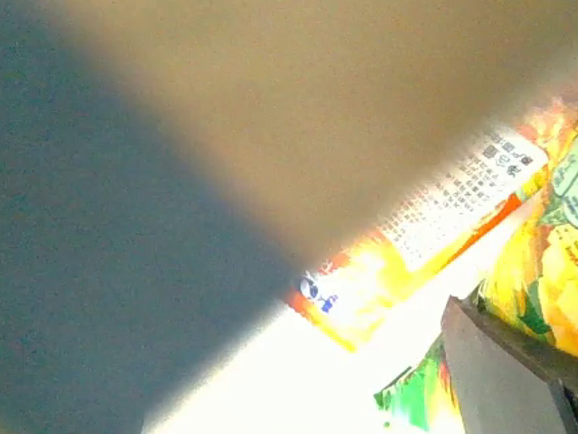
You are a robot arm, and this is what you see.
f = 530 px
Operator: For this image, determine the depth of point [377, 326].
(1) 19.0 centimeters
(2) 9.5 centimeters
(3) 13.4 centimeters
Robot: 1
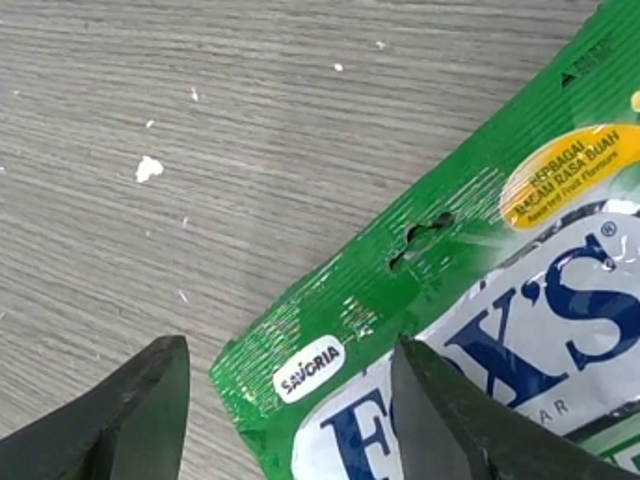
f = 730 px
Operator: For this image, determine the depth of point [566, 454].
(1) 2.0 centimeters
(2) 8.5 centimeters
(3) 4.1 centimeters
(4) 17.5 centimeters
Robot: 2
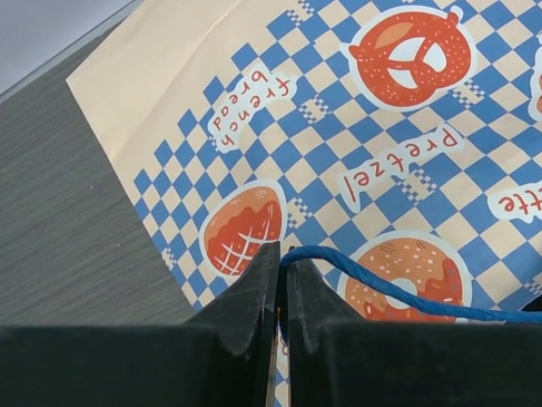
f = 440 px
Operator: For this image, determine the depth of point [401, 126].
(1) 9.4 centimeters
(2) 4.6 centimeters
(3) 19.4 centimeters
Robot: 3
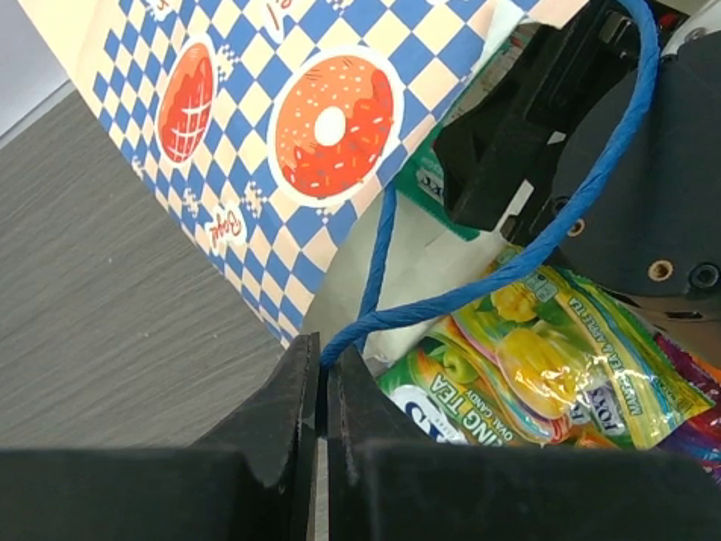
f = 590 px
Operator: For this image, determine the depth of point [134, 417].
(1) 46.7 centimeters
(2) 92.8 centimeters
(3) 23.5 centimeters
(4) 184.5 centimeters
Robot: 1
